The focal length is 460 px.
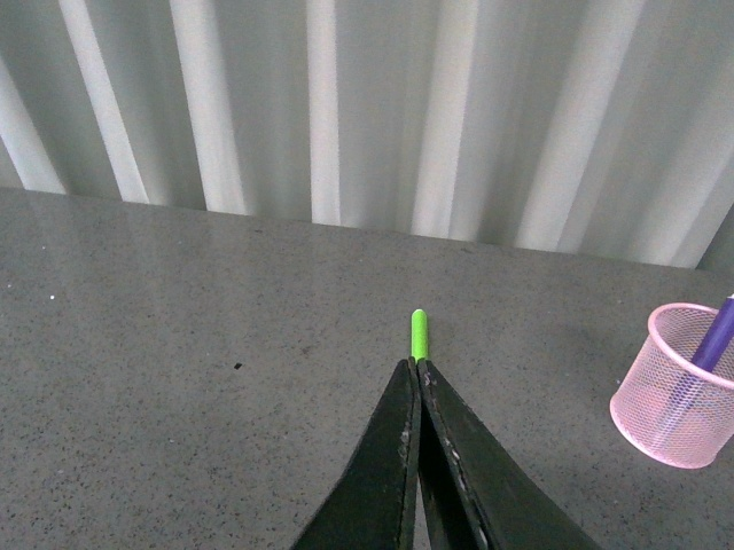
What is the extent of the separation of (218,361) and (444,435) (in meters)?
0.383

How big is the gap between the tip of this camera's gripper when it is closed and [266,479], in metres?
0.267

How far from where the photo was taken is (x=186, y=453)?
341 millimetres

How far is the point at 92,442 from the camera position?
1.131ft

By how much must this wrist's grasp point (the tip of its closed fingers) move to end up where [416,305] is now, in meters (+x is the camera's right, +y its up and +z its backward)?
(0.047, -0.005, -0.410)

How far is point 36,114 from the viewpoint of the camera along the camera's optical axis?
62.2 cm

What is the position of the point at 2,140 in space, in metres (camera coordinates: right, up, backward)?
(-0.521, 0.202, -0.649)

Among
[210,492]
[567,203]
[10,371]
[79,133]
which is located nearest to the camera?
[210,492]

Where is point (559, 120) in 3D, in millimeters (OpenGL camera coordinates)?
(226, 189, -535)

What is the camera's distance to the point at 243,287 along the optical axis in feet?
1.716

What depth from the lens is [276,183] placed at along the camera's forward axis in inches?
26.14

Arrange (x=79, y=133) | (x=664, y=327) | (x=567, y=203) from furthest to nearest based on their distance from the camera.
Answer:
(x=79, y=133)
(x=567, y=203)
(x=664, y=327)

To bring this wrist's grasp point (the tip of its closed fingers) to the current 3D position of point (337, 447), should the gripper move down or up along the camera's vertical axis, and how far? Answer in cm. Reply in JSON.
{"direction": "down", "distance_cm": 10.6}

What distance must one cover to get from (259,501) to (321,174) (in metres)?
0.415

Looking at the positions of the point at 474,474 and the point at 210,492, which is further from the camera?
the point at 210,492

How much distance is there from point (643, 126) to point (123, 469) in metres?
0.645

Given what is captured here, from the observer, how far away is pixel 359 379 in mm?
412

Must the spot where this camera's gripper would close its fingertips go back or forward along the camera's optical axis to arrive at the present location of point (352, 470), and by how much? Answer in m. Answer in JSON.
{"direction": "back", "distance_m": 0.036}

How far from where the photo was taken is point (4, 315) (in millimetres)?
466

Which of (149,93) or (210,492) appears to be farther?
(149,93)

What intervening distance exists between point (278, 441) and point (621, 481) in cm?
26.1

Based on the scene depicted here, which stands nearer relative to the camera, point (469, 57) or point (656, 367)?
point (656, 367)

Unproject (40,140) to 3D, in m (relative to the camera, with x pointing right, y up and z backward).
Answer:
(-0.461, 0.200, -0.640)

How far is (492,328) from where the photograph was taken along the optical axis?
0.483 m

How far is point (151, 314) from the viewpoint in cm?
47.7

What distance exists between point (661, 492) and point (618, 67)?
0.409 m

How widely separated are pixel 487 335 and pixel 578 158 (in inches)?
9.73
